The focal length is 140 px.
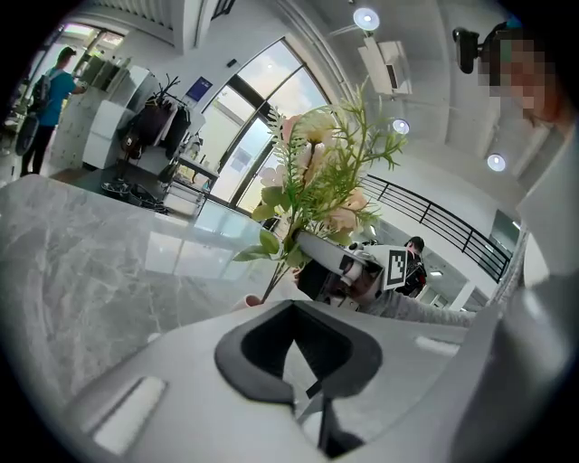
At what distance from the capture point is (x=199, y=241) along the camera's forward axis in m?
0.445

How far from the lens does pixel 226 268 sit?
1.406ft

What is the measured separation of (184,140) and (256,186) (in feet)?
6.597

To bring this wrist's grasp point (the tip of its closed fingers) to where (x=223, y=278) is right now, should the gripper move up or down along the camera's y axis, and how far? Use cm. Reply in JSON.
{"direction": "down", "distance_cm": 8.4}

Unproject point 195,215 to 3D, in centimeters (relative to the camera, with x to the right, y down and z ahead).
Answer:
(-161.2, -29.3, 203.2)

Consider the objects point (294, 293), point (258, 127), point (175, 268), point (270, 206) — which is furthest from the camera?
point (258, 127)

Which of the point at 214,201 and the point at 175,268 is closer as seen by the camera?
the point at 175,268

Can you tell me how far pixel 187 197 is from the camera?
2044 millimetres

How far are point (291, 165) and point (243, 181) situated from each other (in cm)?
354.4

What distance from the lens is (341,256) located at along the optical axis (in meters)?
0.164

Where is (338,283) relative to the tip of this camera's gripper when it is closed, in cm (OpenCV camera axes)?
(6.6, 2.5, 8.9)

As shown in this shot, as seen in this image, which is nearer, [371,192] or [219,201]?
[219,201]

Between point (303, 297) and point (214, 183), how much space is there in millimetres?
3181

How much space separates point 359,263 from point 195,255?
0.441 meters

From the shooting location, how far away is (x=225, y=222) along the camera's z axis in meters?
2.593

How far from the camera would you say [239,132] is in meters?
2.559

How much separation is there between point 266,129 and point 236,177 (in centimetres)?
140.8

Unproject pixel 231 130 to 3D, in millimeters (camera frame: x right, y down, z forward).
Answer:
(-1332, -2275, 2473)

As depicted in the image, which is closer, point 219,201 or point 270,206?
point 270,206

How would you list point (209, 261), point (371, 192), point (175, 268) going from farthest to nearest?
point (371, 192) → point (209, 261) → point (175, 268)

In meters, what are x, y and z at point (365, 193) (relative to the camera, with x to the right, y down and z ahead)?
(2.562, -1.372, 4.257)

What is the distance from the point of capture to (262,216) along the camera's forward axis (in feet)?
0.542

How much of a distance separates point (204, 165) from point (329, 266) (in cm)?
263.2

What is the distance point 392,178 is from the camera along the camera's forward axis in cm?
376.7

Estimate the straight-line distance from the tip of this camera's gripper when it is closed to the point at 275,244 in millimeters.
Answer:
80

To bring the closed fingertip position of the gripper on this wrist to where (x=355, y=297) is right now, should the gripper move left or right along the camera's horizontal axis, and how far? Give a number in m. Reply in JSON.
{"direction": "right", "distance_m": 0.085}

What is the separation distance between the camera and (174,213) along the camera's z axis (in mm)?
1620
